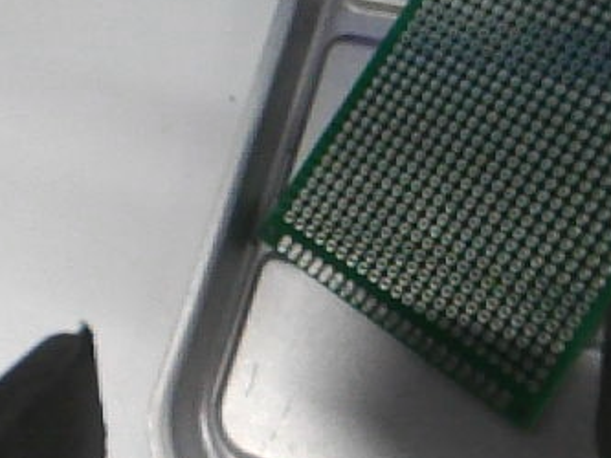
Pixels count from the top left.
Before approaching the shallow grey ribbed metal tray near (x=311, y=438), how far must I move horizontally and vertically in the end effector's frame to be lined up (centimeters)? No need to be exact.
1 centimeter left, 4 centimeters down
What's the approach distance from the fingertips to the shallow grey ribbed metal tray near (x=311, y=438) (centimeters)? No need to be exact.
4 centimeters
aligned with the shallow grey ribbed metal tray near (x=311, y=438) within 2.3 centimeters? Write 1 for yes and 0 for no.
0
